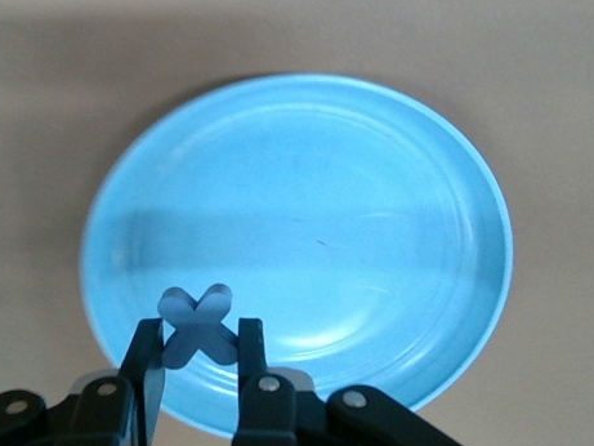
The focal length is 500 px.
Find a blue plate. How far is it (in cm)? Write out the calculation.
Location: (322, 195)
Edge pixels: (97, 199), (511, 264)
Apparent span = sqrt((511 - 97)^2 + (264 - 199)^2) = 419 px
Real span: about 18.7 cm
Distance from the camera = focal length * real span / apparent span = 500 * 18.7 / 419 = 22.3 cm
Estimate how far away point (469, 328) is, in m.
0.243
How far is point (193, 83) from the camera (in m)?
0.223
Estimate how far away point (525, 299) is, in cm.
26.1
